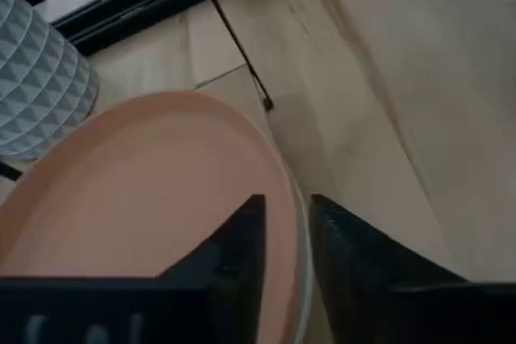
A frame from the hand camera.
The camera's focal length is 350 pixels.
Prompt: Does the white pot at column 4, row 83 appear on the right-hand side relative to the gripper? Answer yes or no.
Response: no

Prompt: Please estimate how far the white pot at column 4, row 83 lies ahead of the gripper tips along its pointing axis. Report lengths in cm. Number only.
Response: 20.9

